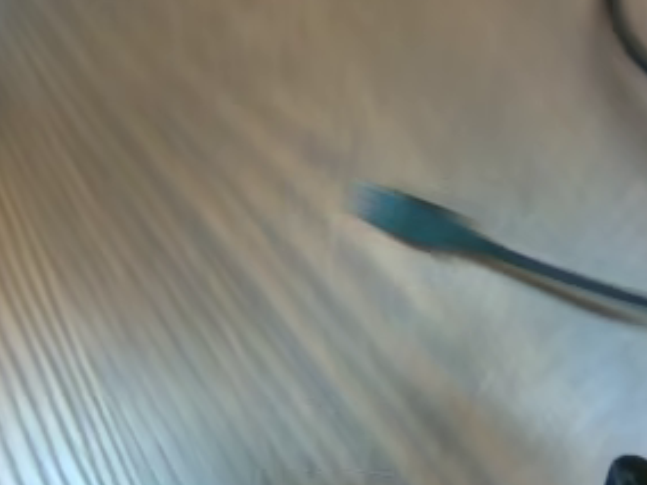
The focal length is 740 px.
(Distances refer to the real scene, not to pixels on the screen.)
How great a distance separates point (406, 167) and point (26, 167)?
15.2 cm

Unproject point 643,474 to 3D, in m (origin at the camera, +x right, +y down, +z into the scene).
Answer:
(0.037, 0.027, 0.091)

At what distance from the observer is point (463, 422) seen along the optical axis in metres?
0.247

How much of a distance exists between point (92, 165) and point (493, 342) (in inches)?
6.43

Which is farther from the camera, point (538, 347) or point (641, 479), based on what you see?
point (538, 347)

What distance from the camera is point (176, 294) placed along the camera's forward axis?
27.0cm

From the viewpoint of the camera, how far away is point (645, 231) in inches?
9.73

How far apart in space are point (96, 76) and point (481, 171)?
0.155 meters

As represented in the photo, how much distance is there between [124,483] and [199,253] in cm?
8.7

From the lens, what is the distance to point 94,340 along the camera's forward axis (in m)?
0.273

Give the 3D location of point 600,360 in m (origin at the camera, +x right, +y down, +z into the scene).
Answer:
(0.086, 0.037, 0.243)

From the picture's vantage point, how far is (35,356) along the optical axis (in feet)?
0.907

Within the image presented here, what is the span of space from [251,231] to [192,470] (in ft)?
0.287

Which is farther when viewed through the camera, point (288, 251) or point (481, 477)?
point (288, 251)

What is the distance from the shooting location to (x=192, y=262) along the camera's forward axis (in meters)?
0.271

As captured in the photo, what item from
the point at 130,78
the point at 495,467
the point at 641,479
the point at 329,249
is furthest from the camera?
the point at 130,78

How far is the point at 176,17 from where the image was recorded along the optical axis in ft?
0.948

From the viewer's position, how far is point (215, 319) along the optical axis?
26.7 cm

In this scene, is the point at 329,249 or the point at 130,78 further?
the point at 130,78

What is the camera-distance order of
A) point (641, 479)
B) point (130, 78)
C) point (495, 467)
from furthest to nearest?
1. point (130, 78)
2. point (495, 467)
3. point (641, 479)

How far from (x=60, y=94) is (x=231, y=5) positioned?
0.079 meters

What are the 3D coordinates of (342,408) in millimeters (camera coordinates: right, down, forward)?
(6, 56, 254)

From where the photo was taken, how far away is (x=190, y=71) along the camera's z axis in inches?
11.18
